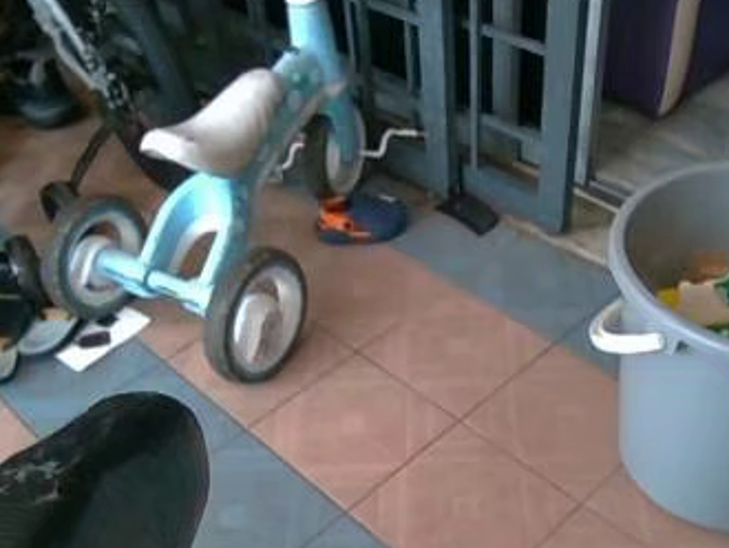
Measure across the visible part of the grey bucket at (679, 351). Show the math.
Real size ≈ 37.2 cm
Opposite edges: (673, 513), (686, 171)
Size in pixels = √((686 − 673)² + (513 − 171)²) = 342 px
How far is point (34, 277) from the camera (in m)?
1.247
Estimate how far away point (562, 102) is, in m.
1.188
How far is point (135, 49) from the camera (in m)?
1.339
